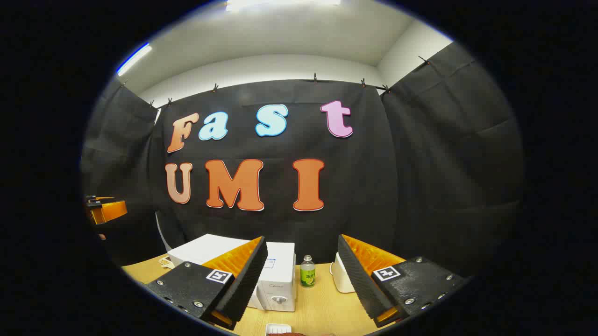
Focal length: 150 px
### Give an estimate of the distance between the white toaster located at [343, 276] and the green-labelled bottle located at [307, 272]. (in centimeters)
roughly 13.7 centimeters

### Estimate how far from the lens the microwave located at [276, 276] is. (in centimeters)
roughly 29.5 centimeters

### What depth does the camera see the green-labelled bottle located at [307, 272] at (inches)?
roughly 17.5 inches

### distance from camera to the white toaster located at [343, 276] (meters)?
roughly 0.382 meters

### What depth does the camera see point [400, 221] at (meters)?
roughly 0.703 meters

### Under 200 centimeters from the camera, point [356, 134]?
yes

